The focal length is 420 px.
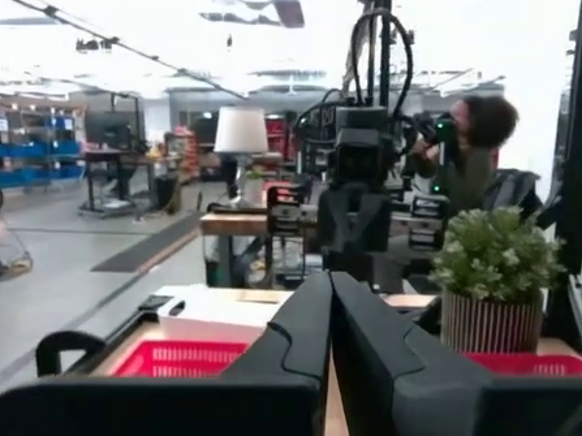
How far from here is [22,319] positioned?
2880mm

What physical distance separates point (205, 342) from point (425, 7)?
497.8 centimetres

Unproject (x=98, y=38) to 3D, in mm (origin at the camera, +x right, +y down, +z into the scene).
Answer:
(-2350, -2193, 5147)

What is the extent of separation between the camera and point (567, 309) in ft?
2.21

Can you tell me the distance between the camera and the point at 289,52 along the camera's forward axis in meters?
5.20

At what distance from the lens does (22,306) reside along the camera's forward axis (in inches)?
122.27

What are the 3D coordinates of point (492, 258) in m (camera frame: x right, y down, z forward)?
(0.265, 0.053, 0.547)

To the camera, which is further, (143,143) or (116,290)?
(143,143)

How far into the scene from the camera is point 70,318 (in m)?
2.90

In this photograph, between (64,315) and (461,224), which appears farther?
(64,315)

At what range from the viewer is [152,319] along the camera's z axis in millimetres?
776

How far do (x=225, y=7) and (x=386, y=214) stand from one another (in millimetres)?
5065

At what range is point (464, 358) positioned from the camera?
0.208 feet

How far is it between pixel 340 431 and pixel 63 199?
6.77 meters

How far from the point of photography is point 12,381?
7.042 ft

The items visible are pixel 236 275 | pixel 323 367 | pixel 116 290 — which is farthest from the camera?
pixel 116 290

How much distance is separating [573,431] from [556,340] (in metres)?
0.79

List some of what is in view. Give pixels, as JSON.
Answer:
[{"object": "person", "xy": [470, 138]}]
